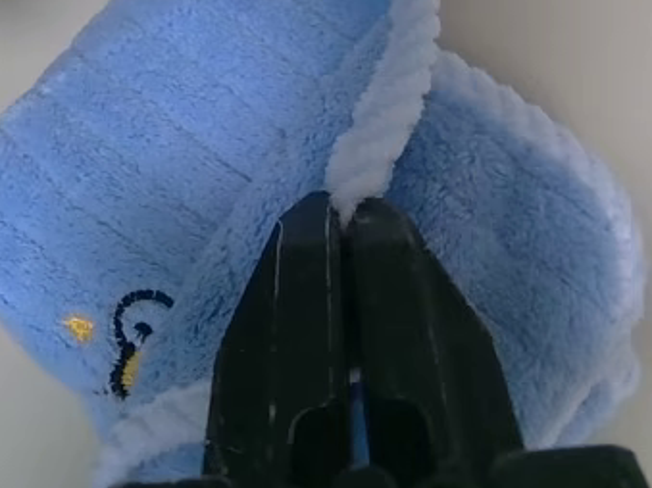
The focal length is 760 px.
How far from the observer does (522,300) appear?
150 millimetres

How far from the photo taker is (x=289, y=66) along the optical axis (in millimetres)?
153

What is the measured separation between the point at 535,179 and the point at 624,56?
6.5 centimetres

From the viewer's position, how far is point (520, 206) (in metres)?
0.15

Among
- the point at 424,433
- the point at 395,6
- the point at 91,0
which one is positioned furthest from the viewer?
the point at 91,0

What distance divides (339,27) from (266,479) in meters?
0.10

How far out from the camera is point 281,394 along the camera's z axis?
0.280ft

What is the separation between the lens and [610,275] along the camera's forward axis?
0.15 meters

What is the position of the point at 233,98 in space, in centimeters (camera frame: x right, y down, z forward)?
(-1.9, -3.0, 15.4)

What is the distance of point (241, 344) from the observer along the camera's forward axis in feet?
0.31

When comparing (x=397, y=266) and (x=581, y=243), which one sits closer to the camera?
(x=397, y=266)

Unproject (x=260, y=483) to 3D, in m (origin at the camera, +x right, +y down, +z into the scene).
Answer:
(-0.007, 0.023, 0.076)

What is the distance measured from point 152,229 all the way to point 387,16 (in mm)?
64

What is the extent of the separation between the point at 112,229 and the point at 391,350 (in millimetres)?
81

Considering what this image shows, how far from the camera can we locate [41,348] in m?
0.15

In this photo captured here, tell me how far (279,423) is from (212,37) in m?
0.10

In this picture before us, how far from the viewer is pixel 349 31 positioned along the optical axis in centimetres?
15.3

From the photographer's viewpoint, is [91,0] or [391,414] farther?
[91,0]

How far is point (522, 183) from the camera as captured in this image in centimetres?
15.5

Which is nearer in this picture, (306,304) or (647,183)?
(306,304)

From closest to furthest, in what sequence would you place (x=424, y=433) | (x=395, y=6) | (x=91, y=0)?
(x=424, y=433) < (x=395, y=6) < (x=91, y=0)

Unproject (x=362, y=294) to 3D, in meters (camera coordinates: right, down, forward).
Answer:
(0.005, 0.006, 0.100)
